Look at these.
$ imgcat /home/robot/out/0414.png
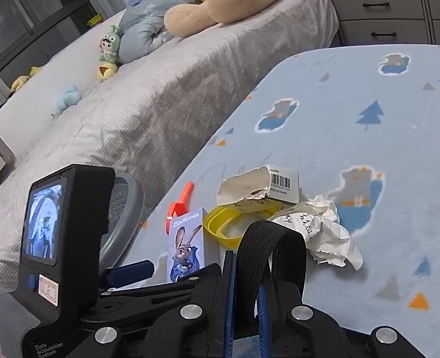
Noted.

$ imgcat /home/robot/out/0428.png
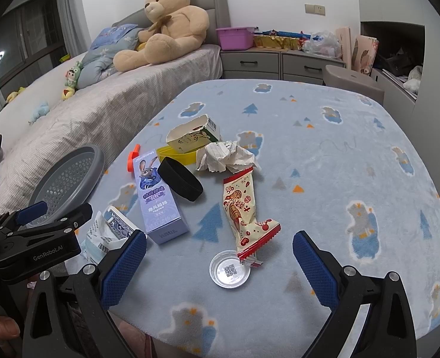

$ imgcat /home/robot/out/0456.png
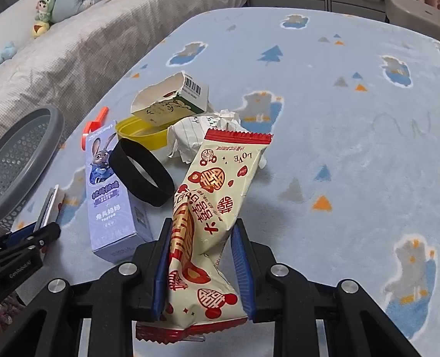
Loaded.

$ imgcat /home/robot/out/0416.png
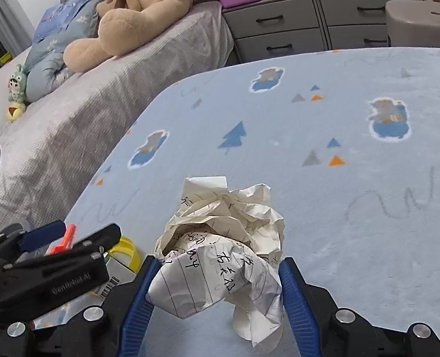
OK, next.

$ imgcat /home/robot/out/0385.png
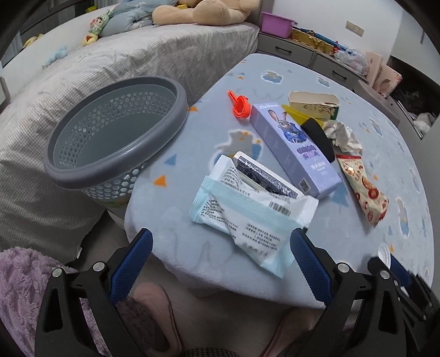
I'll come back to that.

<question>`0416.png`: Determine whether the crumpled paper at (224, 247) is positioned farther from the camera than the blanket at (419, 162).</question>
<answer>no</answer>
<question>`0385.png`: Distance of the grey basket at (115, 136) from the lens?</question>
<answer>approx. 35.4 cm</answer>
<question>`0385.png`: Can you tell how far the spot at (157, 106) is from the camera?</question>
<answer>approx. 32.4 cm</answer>
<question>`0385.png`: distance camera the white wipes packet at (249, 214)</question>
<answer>approx. 13.1 cm</answer>
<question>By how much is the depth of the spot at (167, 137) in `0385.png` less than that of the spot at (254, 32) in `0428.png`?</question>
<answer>96.0 cm</answer>
